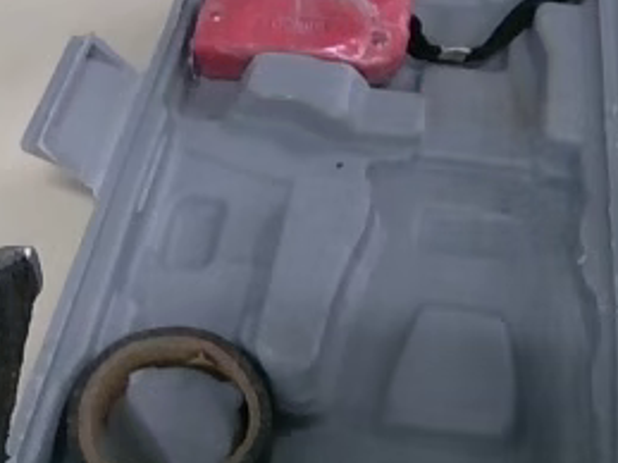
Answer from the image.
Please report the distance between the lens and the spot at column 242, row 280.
21.6 centimeters
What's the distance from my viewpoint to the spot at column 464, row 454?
19.1 centimeters
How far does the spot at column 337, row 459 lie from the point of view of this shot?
19.2 centimeters
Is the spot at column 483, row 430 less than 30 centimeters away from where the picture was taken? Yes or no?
yes
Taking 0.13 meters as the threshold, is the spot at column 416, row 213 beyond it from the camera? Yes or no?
yes
